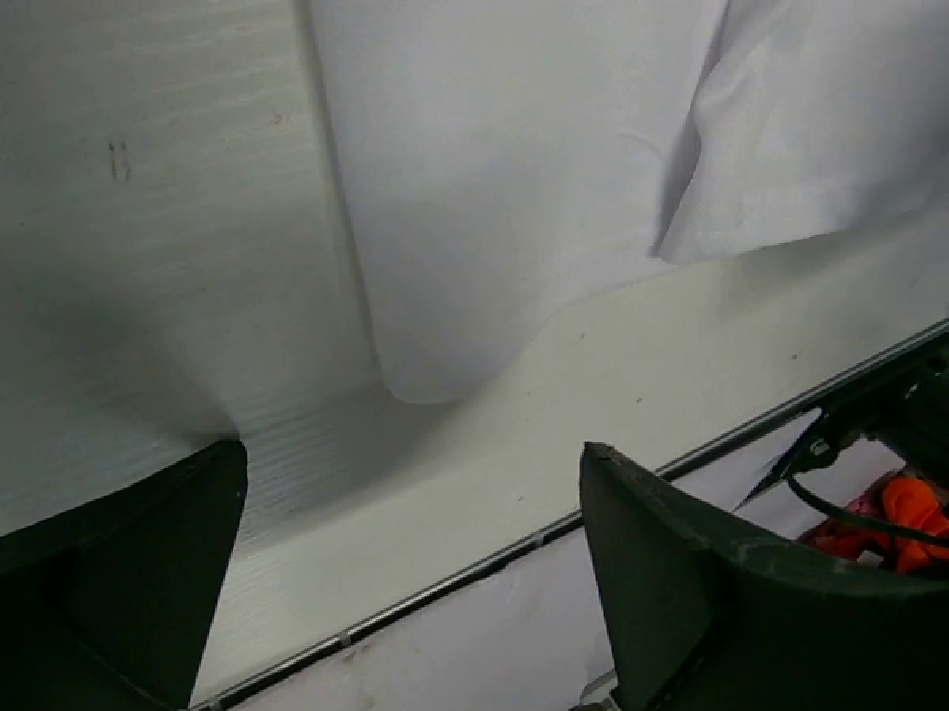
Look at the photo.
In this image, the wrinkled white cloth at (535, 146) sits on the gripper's right.
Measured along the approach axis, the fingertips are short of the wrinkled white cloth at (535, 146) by 4.5 centimeters.
